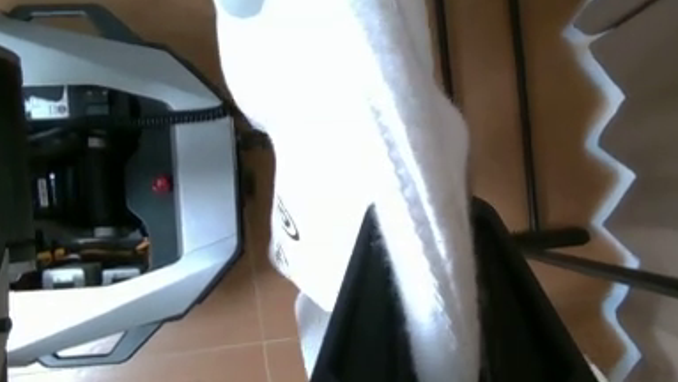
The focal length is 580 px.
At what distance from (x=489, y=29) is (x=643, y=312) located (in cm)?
70.3

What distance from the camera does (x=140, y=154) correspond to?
3.260ft

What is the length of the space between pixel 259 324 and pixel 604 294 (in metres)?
0.79

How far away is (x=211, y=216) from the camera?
0.97 metres

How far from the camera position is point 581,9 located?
49.66 inches

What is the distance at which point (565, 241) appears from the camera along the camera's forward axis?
1.23 metres

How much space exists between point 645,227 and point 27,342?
112.8cm

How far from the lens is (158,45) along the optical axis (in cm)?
98.1

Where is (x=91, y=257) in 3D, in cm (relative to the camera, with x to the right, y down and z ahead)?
(-44.5, 12.2, 105.1)

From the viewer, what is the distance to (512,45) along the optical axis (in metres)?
1.26

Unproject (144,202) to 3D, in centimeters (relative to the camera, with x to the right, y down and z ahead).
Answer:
(-32.7, 2.1, 98.7)

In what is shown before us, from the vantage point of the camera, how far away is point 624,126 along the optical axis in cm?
113.2

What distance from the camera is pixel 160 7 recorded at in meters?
1.18

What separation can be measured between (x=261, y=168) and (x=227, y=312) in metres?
0.32

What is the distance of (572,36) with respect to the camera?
49.45 inches

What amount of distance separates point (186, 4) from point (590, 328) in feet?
3.69

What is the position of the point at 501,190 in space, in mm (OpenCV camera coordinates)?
(365, -1, 1251)

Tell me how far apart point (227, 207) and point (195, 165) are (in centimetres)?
8.7
